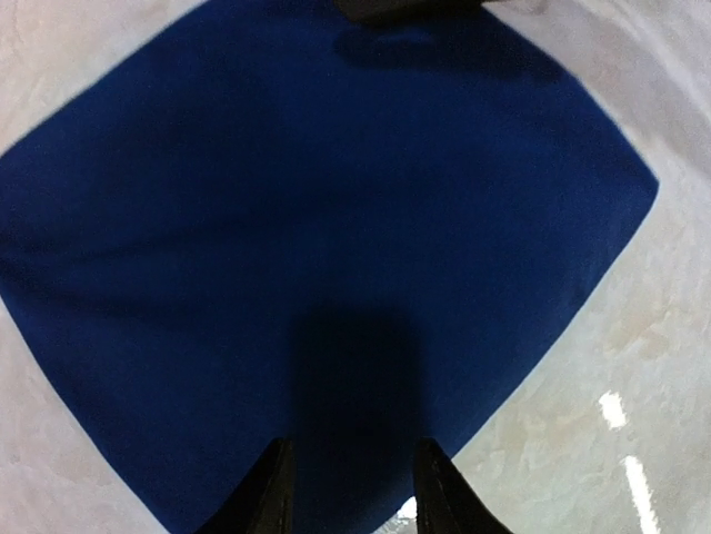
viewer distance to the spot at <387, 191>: 0.15 m
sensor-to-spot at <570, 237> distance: 0.16 m
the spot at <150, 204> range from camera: 0.14 m
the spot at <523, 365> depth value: 0.15 m
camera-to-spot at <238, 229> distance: 0.14 m
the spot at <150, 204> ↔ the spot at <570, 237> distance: 0.19 m
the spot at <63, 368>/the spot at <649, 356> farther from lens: the spot at <649, 356>
